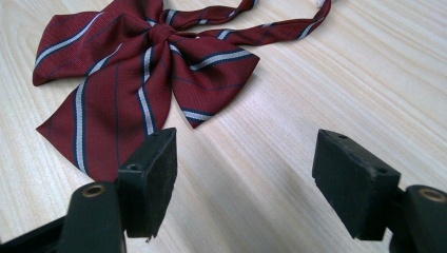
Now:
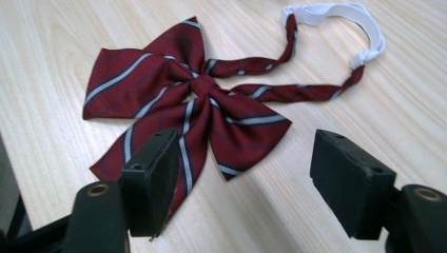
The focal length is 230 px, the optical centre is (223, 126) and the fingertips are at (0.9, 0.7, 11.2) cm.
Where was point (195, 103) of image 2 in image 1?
[153, 51]
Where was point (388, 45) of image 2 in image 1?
out of view
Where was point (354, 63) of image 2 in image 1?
[321, 1]
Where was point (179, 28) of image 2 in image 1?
out of view
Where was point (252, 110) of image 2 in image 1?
[215, 47]
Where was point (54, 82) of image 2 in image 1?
[3, 54]
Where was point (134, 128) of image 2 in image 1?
[87, 81]
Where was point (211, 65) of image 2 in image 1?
[170, 16]
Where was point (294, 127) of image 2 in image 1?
[264, 66]
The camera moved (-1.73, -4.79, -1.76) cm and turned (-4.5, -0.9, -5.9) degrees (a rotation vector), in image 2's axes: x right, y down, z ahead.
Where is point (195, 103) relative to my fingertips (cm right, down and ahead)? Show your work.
Match in image 1: (153, 51)
Lens distortion: small
Corrected for the turn = (153, 51) rotated by (4.5, 0.9, 5.9) degrees = (164, 24)
Shift in y = 24 - 103 = -79 px
Pixels from centre = 24 - 126 = -102 px
Depth = (focal length * move down - pixels from centre * move ahead) / shift = (230 * (-4.79) - (-102) * (-1.76)) / (-79) = (-1101.7 - 179.52) / (-79) = -1281.22 / (-79) = 16.2 cm
Right of the camera = (x - centre x) * depth / focal length = (195 - 223) * 16.2 / 230 = -2.0 cm
Down from the camera = (y - centre y) * depth / focal length = (103 - 126) * 16.2 / 230 = -1.6 cm
From the fingertips = (right, down, depth) - fingertips = (-2.0, -1.6, 16.2) - (0.9, 0.7, 11.2) = (-2.9, -2.3, 5.0) cm
Between the fingers? no
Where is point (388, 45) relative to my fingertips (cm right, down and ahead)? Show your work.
Match in image 1: out of view, so can't triangulate
Depth by eye ≈ 18.4 cm
Right of the camera ≈ 13.4 cm
Down from the camera ≈ -6.5 cm
From the fingertips = (right, down, depth) - fingertips = (13.4, -6.5, 18.4) - (0.9, 0.7, 11.2) = (12.5, -7.2, 7.2) cm
Between the fingers? no
